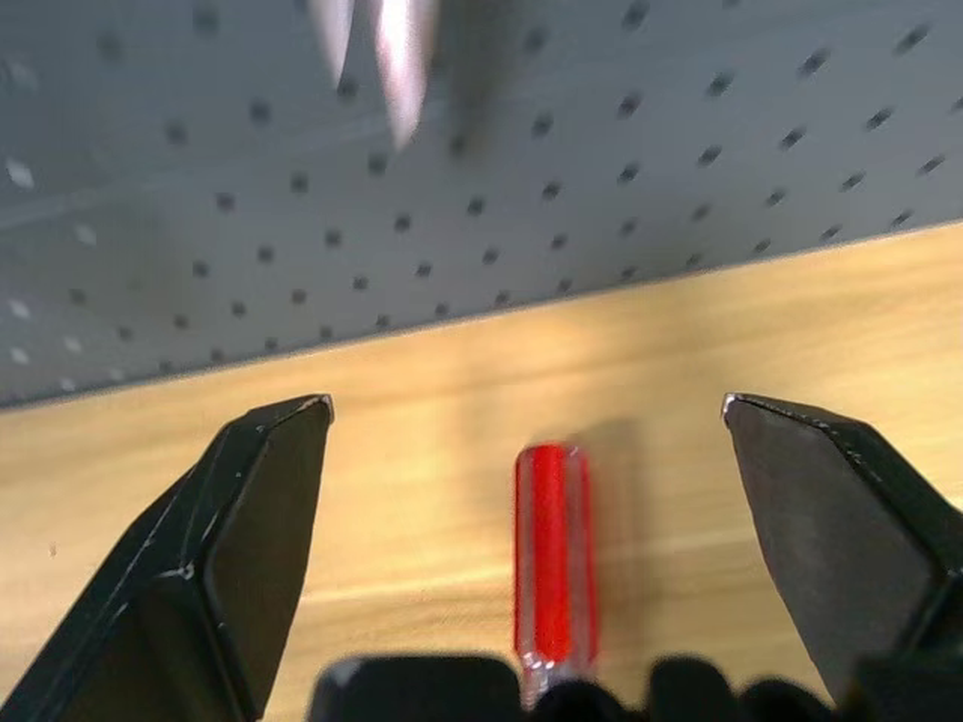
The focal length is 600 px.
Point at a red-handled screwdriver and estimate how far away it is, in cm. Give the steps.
Pixel: (554, 551)
Opposite edges: (515, 573), (595, 570)
Size in the image = sqrt((595 - 515)**2 + (573 - 570)**2) = 80 px
Actual size ~ 2.4 cm
Distance = focal length * actual size / size in the image = 600 * 2.4 / 80 = 18.0 cm
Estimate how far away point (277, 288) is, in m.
0.207
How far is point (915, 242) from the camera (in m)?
0.207
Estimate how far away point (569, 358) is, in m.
0.217
